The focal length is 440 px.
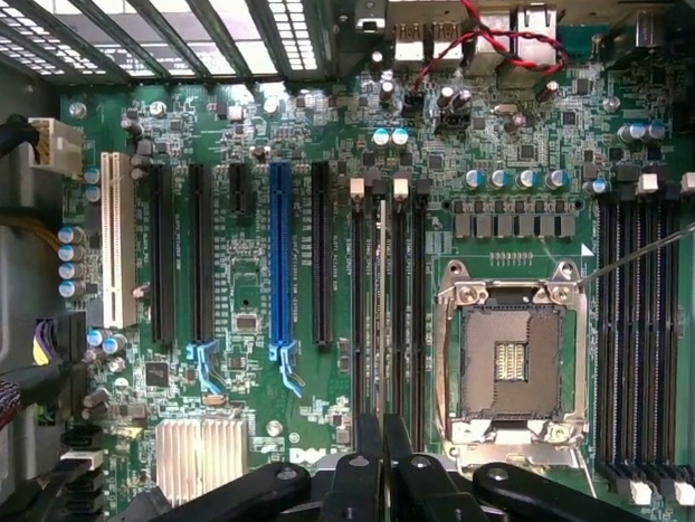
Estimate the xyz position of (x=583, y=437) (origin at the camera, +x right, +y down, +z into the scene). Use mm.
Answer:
(121, 91, 224)

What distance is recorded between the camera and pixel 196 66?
20.7cm

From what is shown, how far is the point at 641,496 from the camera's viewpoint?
0.671 feet

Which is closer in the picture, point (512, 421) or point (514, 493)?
point (514, 493)

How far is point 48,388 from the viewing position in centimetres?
17.0

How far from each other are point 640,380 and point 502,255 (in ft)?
0.312

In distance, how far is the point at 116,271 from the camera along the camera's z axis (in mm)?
212

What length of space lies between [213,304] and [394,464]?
0.150m

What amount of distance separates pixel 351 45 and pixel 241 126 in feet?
0.223

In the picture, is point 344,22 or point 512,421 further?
point 512,421

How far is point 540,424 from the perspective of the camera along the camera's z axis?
0.733 ft

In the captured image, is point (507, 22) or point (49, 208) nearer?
point (507, 22)

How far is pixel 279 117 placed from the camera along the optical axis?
22.5cm

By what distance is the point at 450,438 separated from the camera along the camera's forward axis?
22.1cm

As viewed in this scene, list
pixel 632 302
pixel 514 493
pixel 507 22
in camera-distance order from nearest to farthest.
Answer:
pixel 514 493
pixel 507 22
pixel 632 302

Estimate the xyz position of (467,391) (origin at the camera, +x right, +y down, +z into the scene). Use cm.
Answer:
(6.1, 6.7, 22.3)

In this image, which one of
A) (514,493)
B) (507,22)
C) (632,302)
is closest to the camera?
(514,493)

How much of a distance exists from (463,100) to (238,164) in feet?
0.374

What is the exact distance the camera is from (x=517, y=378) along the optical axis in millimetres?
224

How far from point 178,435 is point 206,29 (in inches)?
7.43

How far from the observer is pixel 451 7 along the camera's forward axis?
0.623 ft

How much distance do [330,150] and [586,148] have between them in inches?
5.08

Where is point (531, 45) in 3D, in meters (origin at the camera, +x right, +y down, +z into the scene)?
(0.080, -0.094, 0.191)
